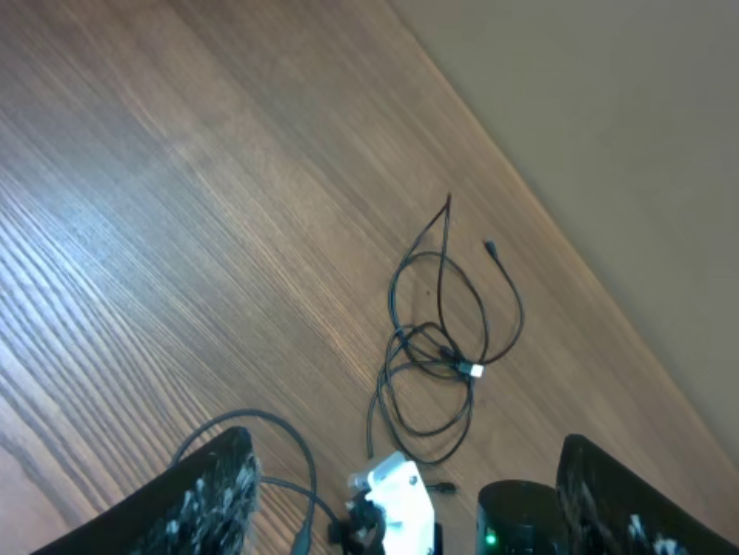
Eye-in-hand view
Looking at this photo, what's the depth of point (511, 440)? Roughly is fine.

It's roughly 55 centimetres from the lens.

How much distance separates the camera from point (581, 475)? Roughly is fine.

Point (581, 475) sits about 8 centimetres away.

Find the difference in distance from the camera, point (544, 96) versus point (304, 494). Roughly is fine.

17 centimetres farther.

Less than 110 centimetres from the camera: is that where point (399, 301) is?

Yes.

